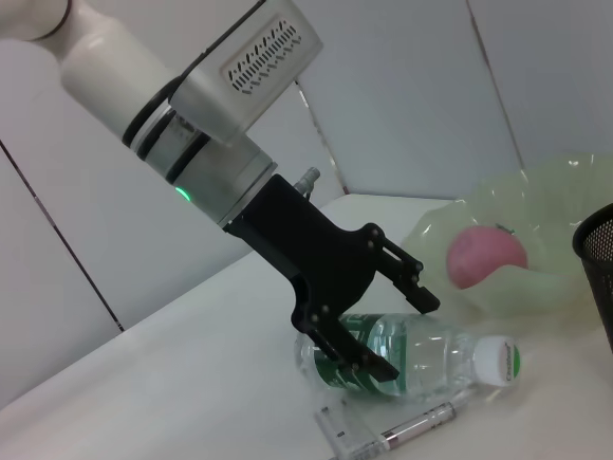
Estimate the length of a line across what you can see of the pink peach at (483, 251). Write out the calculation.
True span ≈ 6.1 cm
Edge pixels: (446, 265), (518, 240)
Span in pixels = √((518 − 446)² + (265 − 240)²) = 76 px
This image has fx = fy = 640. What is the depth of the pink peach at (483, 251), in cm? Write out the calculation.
Distance from the camera = focal length × true span / span in pixels = 640 × 6.1 / 76 = 51.4 cm
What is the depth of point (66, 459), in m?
0.63
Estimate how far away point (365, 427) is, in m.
0.46
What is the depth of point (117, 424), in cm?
64.8
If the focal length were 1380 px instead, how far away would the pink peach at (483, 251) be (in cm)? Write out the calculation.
Distance from the camera = focal length × true span / span in pixels = 1380 × 6.1 / 76 = 110.8 cm
